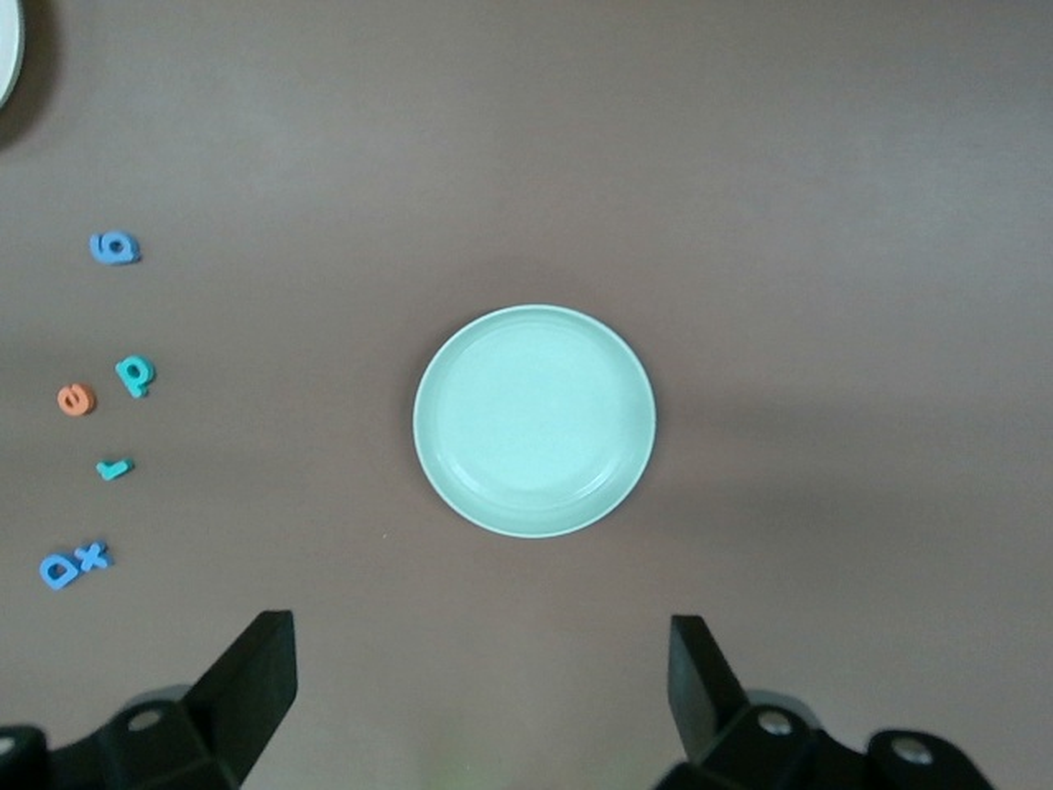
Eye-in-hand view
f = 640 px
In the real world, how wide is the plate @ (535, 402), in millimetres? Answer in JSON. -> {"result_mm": 199}
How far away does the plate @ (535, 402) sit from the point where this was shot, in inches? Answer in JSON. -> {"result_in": 21.2}
